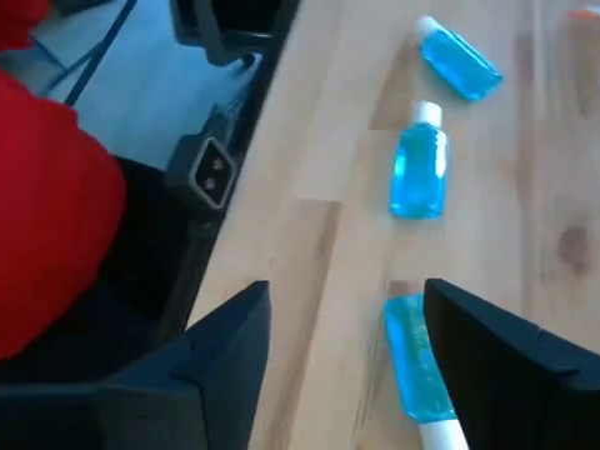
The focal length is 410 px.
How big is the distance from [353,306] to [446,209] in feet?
0.312

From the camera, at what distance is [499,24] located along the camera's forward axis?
344mm

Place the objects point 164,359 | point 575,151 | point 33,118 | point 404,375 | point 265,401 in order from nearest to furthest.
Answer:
point 164,359, point 404,375, point 265,401, point 575,151, point 33,118

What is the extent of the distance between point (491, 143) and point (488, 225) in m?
0.069

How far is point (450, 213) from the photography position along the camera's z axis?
0.902 ft

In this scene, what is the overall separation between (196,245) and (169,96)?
154.5 centimetres

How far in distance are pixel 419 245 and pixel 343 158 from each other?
0.097 m

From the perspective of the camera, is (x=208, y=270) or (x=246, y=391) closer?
(x=246, y=391)

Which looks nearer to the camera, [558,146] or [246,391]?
[246,391]

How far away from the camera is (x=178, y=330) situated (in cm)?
28.0

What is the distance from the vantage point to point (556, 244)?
0.246 metres

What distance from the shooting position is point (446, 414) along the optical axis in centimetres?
20.5

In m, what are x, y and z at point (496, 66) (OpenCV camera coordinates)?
(0.162, -0.130, 0.324)

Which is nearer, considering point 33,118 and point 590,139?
point 590,139

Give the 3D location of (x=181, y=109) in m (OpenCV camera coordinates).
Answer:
(-0.470, -0.461, 1.625)

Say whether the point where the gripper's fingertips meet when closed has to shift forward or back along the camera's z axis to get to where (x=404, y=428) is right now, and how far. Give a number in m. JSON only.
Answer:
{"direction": "forward", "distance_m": 0.109}

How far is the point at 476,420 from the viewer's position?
0.078m

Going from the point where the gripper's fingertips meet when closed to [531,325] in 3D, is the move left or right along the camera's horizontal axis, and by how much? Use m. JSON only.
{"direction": "right", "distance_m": 0.029}

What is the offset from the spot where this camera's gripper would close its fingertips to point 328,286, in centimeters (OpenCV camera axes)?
(0.4, 2.3, 16.1)

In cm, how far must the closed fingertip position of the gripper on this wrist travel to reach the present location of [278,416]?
16.1

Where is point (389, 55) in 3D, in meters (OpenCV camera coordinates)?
(0.081, -0.153, 0.360)

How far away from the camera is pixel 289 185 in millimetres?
322

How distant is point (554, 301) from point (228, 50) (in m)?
1.050

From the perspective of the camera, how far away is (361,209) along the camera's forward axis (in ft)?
0.967

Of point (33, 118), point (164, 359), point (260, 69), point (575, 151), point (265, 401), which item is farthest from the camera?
point (33, 118)

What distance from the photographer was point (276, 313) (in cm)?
26.9

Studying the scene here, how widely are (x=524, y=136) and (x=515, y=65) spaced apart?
73mm
